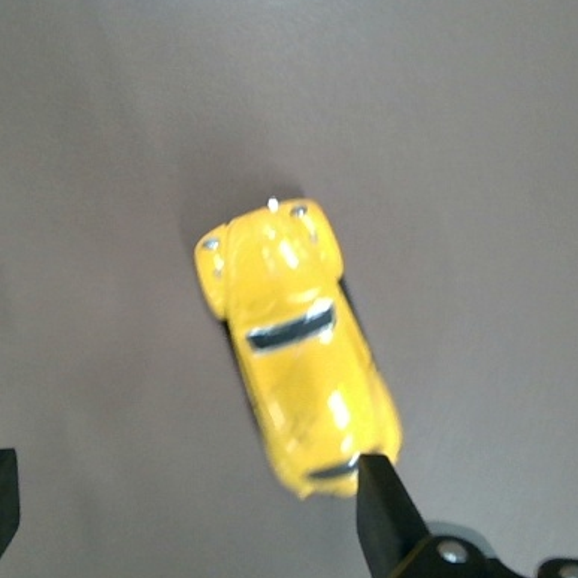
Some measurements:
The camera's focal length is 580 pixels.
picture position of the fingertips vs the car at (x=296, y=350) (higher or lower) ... Lower
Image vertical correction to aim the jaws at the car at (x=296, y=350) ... Up
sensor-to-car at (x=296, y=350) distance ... 18.1 cm
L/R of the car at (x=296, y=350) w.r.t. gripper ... Right
